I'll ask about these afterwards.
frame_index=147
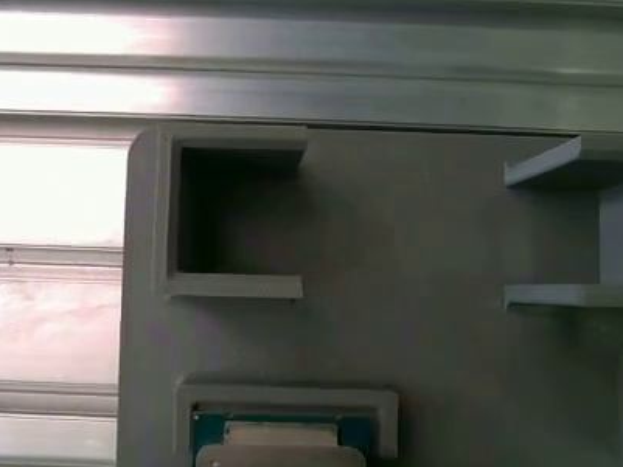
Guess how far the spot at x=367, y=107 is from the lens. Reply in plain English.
Looks like 187 mm.

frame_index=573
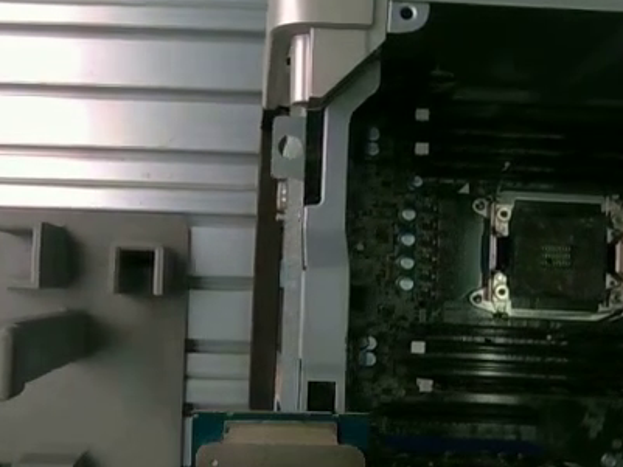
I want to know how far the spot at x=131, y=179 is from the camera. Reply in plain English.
About 383 mm.

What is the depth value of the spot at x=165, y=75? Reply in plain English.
390 mm or so.

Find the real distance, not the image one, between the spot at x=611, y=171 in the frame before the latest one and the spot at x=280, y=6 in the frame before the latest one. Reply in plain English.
Estimated: 102 mm.

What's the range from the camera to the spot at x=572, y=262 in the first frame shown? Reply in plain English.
It's about 183 mm away.

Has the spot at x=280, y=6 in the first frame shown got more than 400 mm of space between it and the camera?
No

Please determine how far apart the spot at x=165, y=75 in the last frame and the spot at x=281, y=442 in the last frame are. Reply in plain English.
roughly 297 mm

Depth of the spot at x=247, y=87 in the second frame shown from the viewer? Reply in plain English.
395 mm.

